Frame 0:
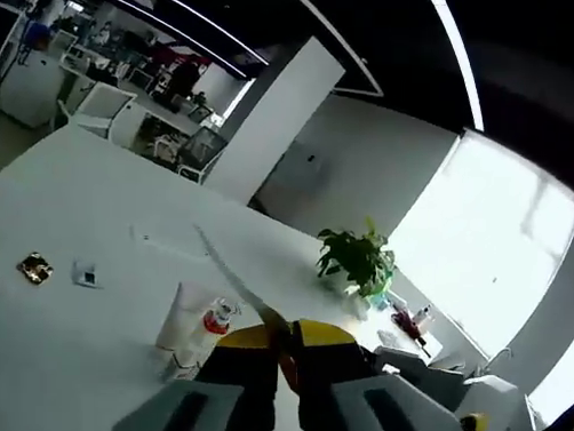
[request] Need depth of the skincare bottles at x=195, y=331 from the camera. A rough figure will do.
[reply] Approx. 0.3 metres
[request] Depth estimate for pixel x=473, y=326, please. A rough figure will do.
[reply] Approx. 1.6 metres
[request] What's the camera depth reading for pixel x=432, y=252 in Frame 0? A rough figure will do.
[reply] Approx. 2.1 metres
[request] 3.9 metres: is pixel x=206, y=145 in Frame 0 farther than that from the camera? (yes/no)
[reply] No
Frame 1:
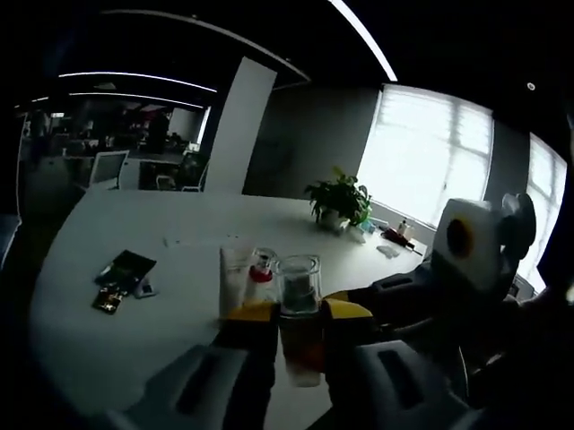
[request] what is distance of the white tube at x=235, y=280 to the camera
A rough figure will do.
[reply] Approx. 0.3 metres
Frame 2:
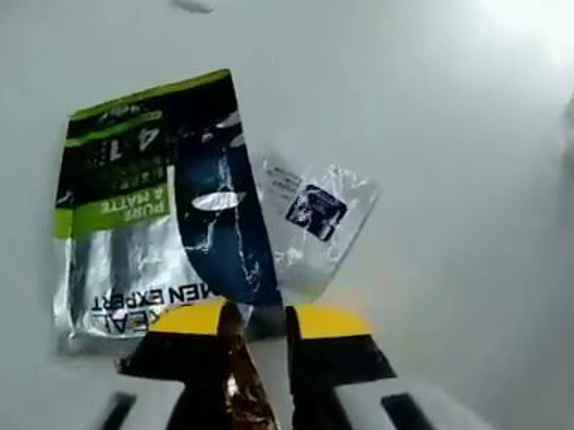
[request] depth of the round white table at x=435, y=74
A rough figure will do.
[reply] Approx. 0.2 metres
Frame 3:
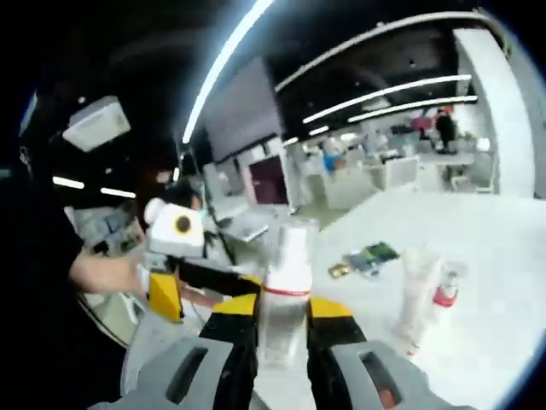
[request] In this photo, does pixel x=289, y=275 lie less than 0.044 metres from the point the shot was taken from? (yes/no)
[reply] No
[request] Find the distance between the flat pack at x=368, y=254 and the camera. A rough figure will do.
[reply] Approx. 0.5 metres
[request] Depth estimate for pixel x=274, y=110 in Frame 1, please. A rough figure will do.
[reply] Approx. 3.6 metres
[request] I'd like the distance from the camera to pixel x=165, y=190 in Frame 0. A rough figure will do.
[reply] Approx. 0.9 metres
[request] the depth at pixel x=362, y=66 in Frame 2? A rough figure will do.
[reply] Approx. 0.2 metres
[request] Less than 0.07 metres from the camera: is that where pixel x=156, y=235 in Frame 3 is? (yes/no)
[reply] No
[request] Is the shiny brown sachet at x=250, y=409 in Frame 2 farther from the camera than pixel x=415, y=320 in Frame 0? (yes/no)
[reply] No
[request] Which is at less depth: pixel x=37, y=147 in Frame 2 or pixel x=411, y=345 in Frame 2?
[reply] Pixel x=411, y=345 in Frame 2
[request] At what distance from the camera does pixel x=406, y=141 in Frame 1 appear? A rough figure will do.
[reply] Approx. 2.0 metres
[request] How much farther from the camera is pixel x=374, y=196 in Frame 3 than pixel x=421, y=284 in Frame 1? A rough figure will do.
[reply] 0.9 metres
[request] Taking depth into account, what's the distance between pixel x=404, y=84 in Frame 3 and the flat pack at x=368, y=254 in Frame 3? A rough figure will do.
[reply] Approx. 4.7 metres
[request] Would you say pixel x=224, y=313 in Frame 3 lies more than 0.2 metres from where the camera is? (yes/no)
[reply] No
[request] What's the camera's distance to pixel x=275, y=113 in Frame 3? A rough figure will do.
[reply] Approx. 0.5 metres
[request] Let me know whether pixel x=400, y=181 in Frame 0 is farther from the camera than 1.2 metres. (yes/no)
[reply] Yes
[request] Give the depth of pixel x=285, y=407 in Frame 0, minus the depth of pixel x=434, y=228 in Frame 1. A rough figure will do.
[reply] -1.4 metres
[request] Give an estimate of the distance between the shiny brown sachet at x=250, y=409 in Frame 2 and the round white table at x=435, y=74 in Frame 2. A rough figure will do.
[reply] Approx. 0.2 metres
